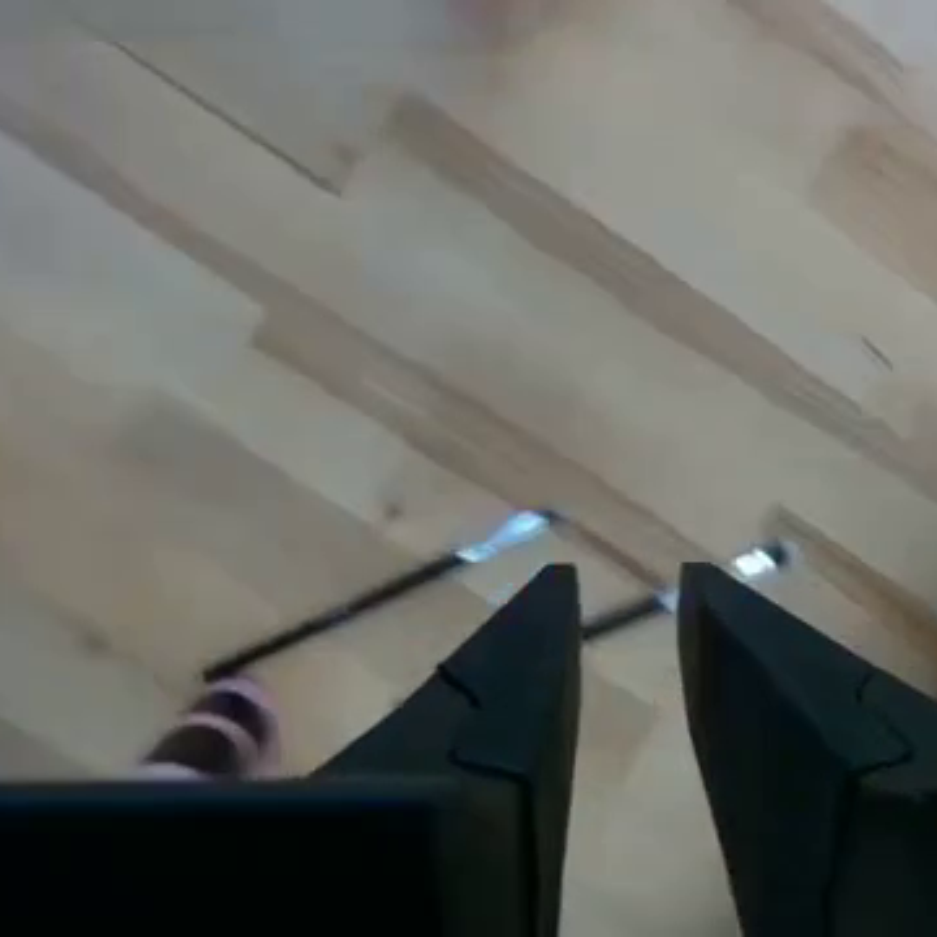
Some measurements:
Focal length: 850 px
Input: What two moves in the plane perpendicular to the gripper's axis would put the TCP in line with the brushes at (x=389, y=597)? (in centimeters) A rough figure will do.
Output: You'd move 7 centimeters left and 9 centimeters down.
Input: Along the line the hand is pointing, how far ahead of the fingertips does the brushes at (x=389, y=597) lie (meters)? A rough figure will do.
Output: Roughly 0.17 meters ahead of the tips.
